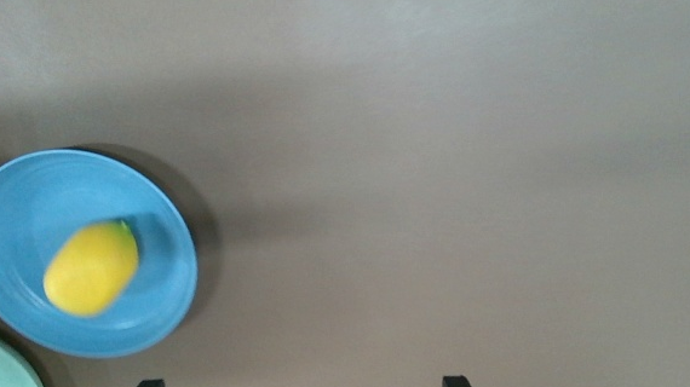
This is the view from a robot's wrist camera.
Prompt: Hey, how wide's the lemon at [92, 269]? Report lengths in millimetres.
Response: 60 millimetres

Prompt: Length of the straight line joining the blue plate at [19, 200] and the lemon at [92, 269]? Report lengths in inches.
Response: 4.0 inches

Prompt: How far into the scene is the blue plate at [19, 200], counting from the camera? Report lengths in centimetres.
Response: 40.9 centimetres

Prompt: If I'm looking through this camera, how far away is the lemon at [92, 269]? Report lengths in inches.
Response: 15.0 inches

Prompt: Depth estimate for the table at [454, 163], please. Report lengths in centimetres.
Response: 41.9 centimetres

